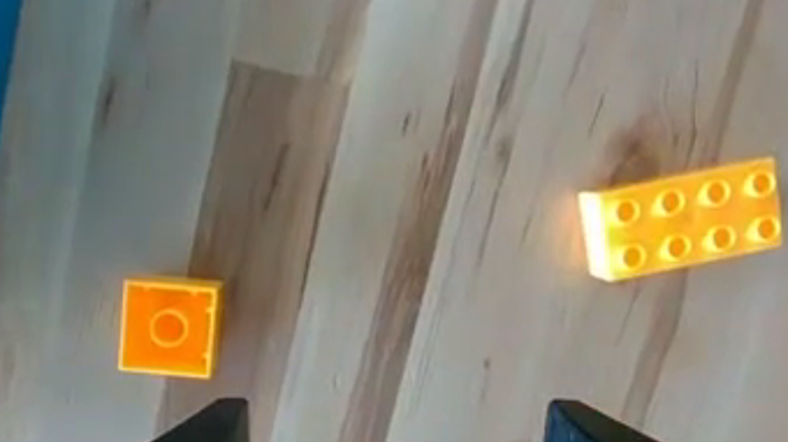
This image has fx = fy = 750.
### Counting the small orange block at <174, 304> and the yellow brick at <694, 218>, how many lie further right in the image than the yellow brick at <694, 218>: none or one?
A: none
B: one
A

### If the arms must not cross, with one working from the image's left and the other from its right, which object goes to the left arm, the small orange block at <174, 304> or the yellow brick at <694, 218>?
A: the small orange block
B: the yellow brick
A

